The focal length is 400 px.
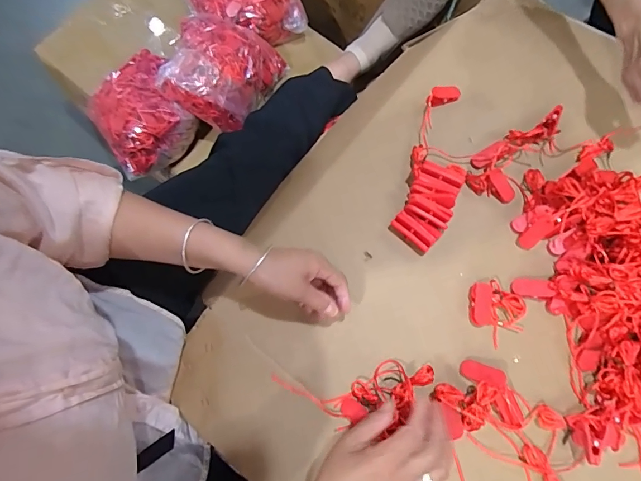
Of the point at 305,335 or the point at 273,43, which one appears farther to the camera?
the point at 273,43

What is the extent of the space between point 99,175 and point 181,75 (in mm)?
356

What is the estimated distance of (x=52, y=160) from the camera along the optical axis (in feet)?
1.253

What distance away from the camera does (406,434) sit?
36.4 cm

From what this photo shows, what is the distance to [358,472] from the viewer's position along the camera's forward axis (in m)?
0.356

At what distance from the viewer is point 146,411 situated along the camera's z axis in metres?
0.440

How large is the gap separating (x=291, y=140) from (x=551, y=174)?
39.5 cm

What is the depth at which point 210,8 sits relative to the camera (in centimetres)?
78.9

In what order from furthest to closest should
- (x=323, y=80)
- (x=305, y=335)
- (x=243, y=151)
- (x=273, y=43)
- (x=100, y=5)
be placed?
(x=100, y=5)
(x=273, y=43)
(x=323, y=80)
(x=243, y=151)
(x=305, y=335)

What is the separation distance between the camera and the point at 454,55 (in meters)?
0.608

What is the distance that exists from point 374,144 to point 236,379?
367mm

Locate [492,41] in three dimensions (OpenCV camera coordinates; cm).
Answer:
(27.0, -31.2, 62.2)

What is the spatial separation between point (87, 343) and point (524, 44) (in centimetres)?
70.6

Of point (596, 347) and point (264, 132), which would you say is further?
point (264, 132)

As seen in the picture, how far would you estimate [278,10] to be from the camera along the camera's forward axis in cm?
79.9

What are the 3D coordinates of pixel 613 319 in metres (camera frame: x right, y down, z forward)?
(0.333, 0.089, 0.452)

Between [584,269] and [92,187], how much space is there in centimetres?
55.2

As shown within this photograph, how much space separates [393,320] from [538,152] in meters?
0.314

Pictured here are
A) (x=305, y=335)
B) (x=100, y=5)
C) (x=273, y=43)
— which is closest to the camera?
(x=305, y=335)

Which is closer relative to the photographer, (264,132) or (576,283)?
(576,283)

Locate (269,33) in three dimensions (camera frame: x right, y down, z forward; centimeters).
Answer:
(-10.7, -43.2, 83.1)

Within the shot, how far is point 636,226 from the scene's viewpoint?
0.455 m

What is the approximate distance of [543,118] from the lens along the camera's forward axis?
1.838ft
